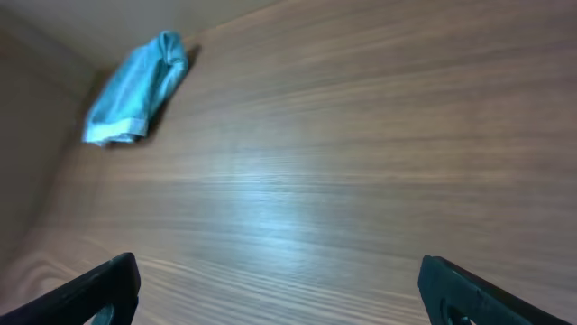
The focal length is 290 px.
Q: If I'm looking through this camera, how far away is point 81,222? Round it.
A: 63 centimeters or so.
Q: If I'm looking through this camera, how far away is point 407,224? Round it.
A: 31 centimeters or so.
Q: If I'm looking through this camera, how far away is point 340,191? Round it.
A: 37 centimeters or so.
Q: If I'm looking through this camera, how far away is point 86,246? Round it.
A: 58 centimeters or so.
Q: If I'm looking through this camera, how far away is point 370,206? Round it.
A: 34 centimeters or so.
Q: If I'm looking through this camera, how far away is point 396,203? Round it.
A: 33 centimeters or so.
